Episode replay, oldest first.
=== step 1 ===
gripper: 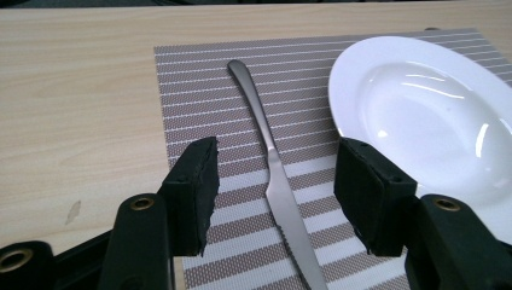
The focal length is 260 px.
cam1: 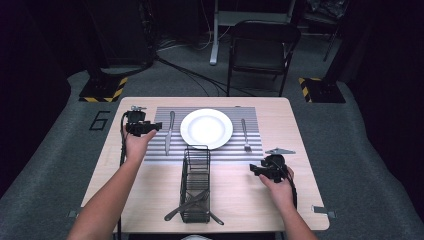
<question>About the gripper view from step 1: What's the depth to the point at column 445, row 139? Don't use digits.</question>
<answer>Twenty-five centimetres</answer>
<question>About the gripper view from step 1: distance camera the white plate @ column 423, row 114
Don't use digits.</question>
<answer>Twenty-six centimetres</answer>
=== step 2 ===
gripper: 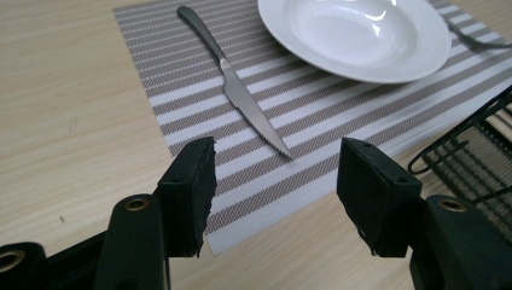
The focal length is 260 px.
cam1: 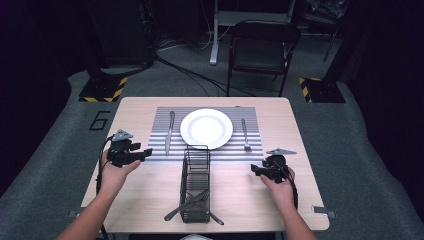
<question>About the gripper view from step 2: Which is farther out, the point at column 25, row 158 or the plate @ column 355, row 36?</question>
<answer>The plate @ column 355, row 36</answer>
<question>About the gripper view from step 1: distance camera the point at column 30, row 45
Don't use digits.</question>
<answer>Twenty-three centimetres</answer>
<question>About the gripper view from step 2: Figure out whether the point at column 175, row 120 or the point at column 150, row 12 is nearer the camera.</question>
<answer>The point at column 175, row 120</answer>
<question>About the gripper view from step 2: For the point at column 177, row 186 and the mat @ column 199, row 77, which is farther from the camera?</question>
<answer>The mat @ column 199, row 77</answer>
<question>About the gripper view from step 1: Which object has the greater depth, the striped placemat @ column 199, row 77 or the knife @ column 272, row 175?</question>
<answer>The striped placemat</answer>
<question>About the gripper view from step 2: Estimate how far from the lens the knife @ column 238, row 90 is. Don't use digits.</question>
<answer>Twenty-five centimetres</answer>
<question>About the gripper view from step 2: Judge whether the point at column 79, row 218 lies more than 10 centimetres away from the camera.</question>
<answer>Yes</answer>
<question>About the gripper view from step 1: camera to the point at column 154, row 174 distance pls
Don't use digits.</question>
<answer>Nineteen centimetres</answer>
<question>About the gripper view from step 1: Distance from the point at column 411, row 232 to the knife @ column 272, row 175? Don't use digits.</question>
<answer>Fourteen centimetres</answer>
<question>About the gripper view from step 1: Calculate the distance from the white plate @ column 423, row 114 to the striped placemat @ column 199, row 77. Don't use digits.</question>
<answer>Twenty-two centimetres</answer>
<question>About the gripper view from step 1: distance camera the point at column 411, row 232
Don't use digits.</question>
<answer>Seven centimetres</answer>
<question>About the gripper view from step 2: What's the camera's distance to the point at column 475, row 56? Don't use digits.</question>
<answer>Thirty-three centimetres</answer>
